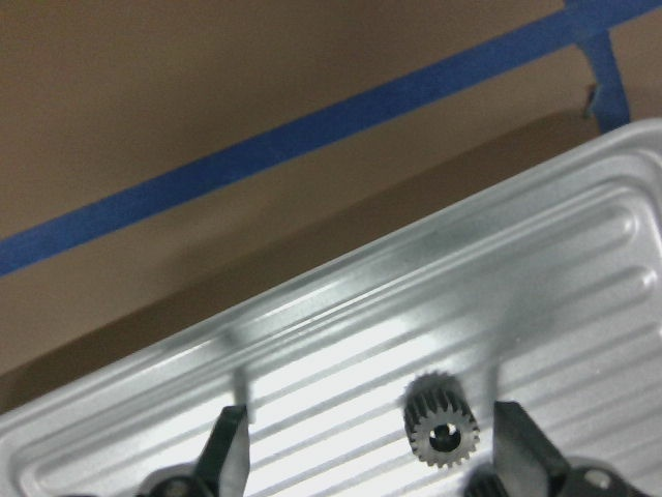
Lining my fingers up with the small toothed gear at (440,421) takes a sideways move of 0.8 in right.
